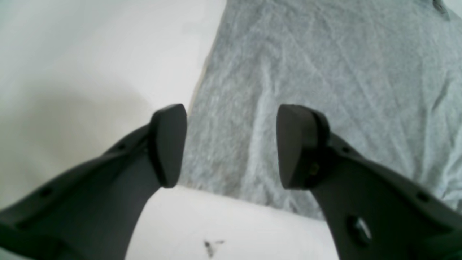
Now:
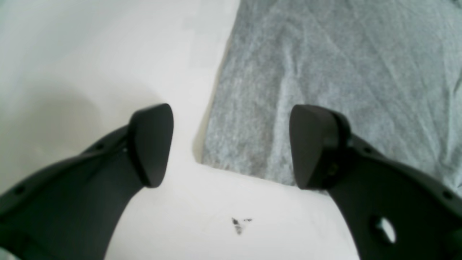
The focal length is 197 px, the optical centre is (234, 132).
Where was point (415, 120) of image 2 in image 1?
[388, 139]
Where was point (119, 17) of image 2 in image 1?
[98, 33]
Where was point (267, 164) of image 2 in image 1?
[241, 184]
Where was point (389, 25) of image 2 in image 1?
[365, 46]
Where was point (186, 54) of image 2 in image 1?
[165, 71]
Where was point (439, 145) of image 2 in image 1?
[413, 163]
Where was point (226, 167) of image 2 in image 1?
[200, 187]
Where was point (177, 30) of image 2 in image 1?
[156, 47]
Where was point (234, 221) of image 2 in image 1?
[206, 244]
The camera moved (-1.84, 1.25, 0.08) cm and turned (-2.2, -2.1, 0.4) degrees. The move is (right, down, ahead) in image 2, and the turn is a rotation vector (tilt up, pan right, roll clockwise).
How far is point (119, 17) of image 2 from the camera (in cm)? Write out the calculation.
In image 1: (98, 33)
Lens distortion: small
With the camera's turn undone = (98, 33) rotated by (2.2, 2.1, -0.4) degrees = (105, 27)
Parallax in x = 105 − 119 = -14 px
Pixels from centre = 105 − 234 = -129 px
Depth = (focal length × move right − pixels from centre × move ahead) / parallax = (197 × (-1.84) − (-129) × 0.08) / (-14) = (-362.48 − (-10.32)) / (-14) = -352.16 / (-14) = 25.2 cm
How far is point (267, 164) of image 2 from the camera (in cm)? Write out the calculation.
In image 1: (241, 184)
Lens distortion: small
With the camera's turn undone = (241, 184) rotated by (2.2, 2.1, -0.4) degrees = (248, 176)
Parallax in x = 248 − 267 = -19 px
Pixels from centre = 248 − 234 = 14 px
Depth = (focal length × move right − pixels from centre × move ahead) / parallax = (197 × (-1.84) − 14 × 0.08) / (-19) = (-362.48 − 1.12) / (-19) = -363.6 / (-19) = 19.1 cm
